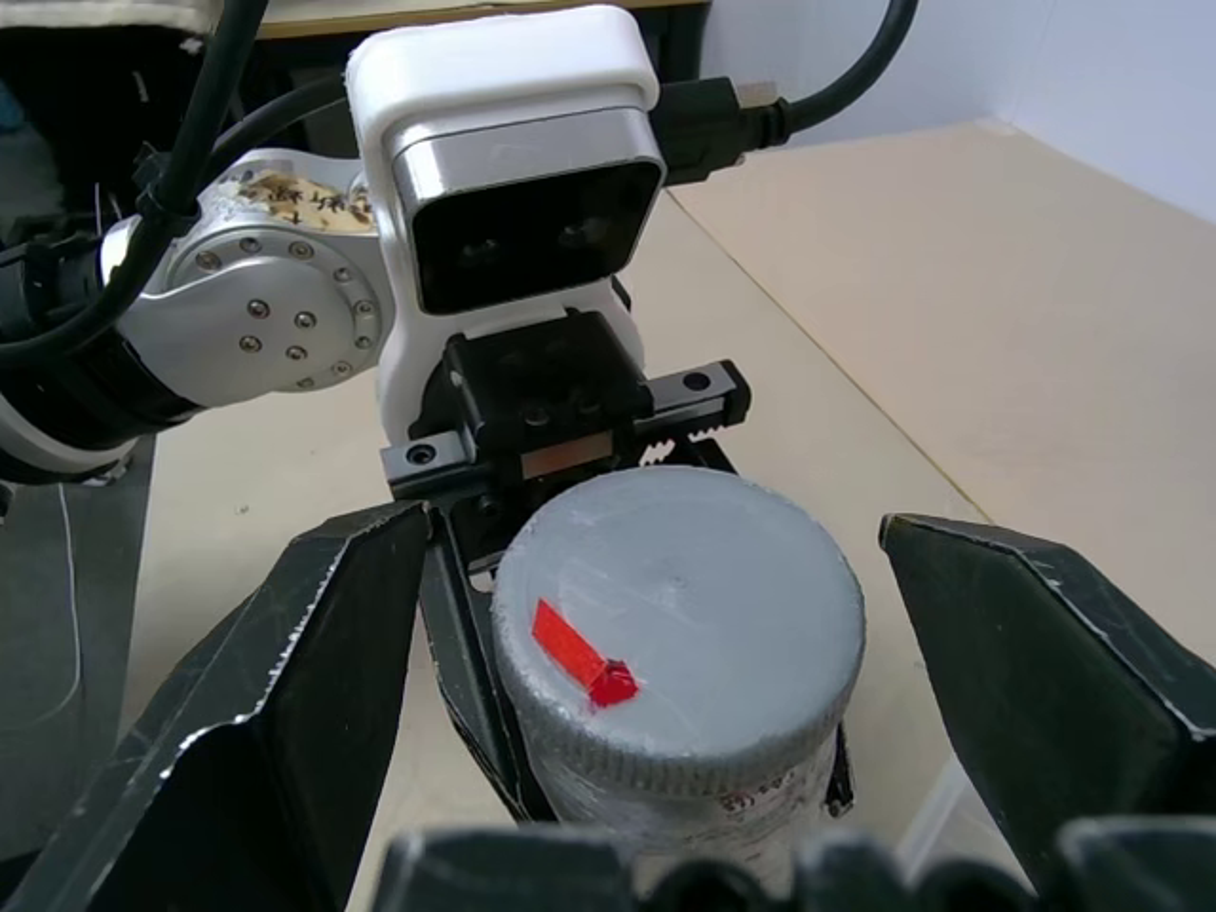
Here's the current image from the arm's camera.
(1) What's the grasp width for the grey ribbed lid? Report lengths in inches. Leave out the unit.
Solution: 1.8
